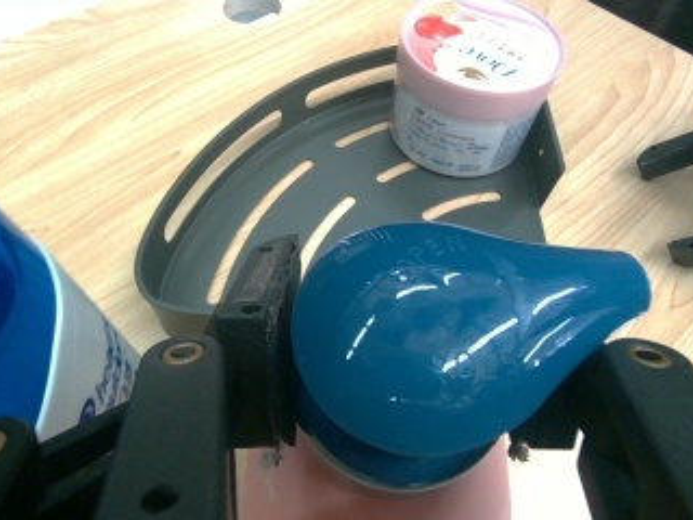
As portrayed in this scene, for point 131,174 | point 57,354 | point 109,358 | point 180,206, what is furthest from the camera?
point 131,174

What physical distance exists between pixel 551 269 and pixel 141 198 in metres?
0.27

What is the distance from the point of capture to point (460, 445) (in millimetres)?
72

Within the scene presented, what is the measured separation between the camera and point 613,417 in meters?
0.07

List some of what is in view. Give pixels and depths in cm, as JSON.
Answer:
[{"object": "teal flip cap", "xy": [449, 326], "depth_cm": 7.4}, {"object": "pink-lidded cream jar", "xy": [475, 83], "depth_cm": 25.3}]

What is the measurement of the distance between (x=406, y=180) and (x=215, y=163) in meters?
0.12

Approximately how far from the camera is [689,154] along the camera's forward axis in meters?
0.30

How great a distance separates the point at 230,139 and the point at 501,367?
239mm

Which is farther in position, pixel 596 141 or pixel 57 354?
pixel 596 141

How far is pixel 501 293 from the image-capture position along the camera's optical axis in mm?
76

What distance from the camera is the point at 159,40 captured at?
37.2 centimetres

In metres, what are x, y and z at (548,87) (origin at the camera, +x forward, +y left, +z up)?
(0.265, -0.115, 0.098)

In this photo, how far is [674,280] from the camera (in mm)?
279

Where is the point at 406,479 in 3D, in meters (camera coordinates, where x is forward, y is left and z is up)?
(0.082, -0.010, -0.038)

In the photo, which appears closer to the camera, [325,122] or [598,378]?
[598,378]

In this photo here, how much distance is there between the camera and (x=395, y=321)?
75mm

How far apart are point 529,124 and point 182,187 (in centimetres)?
20.8

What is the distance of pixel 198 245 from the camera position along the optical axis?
269 millimetres
